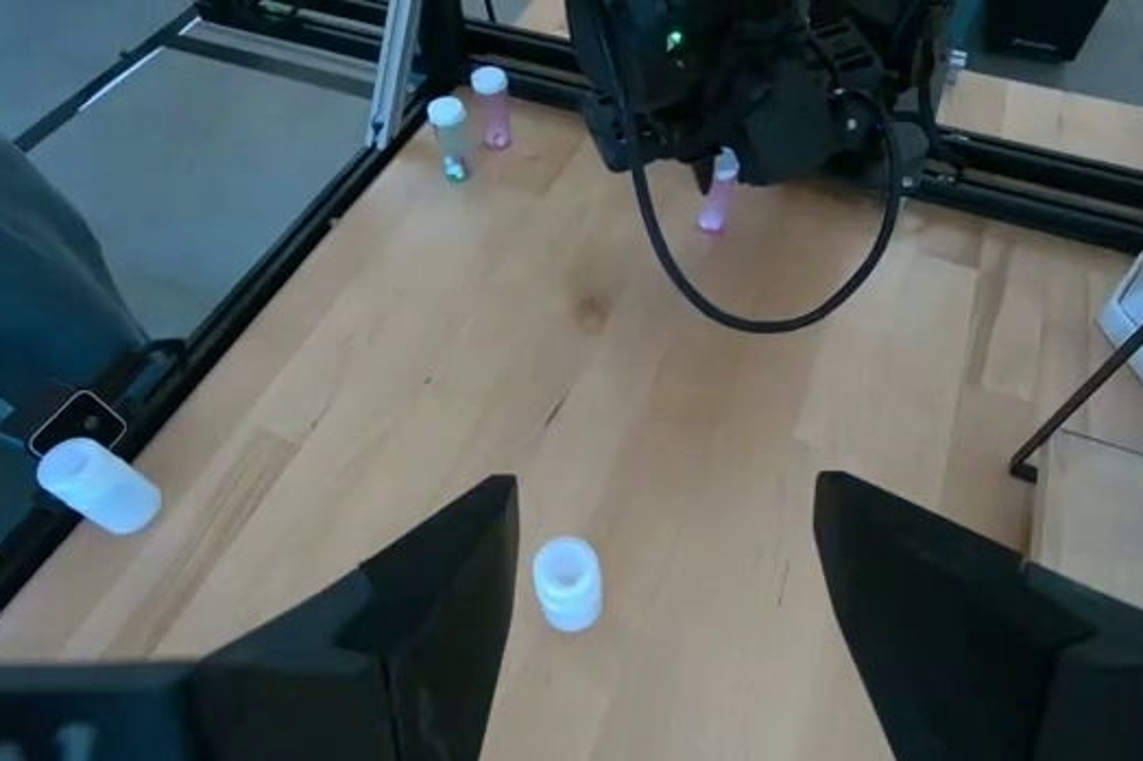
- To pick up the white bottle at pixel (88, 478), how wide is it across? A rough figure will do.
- approx. 3 cm
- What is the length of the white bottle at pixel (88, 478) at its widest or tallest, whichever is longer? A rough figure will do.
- approx. 6 cm
